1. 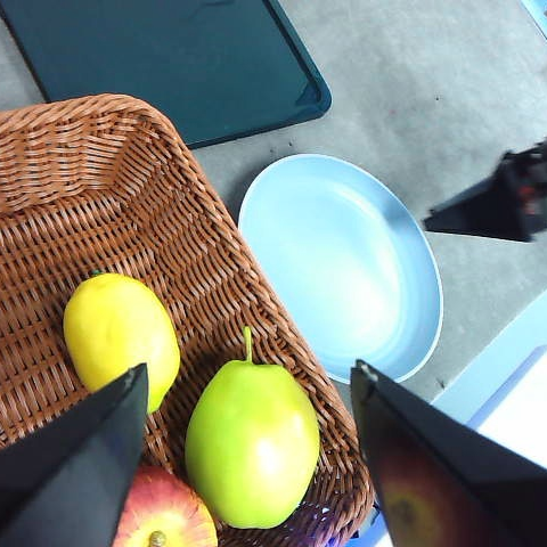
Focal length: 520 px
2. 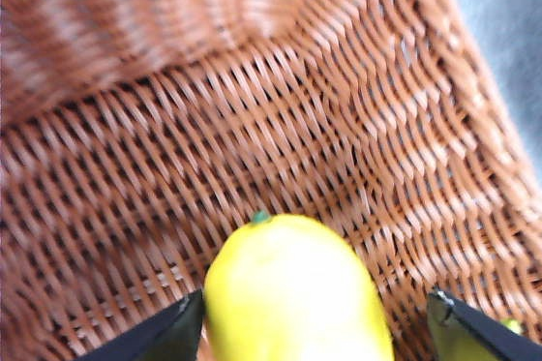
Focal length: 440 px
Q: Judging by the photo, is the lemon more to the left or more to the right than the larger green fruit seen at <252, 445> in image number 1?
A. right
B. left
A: B. left
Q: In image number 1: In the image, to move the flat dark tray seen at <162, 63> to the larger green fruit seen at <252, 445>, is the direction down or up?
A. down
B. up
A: A. down
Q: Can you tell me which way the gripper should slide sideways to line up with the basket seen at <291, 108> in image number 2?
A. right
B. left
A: B. left
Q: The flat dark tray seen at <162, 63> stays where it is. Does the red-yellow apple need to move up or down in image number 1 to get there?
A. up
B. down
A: A. up
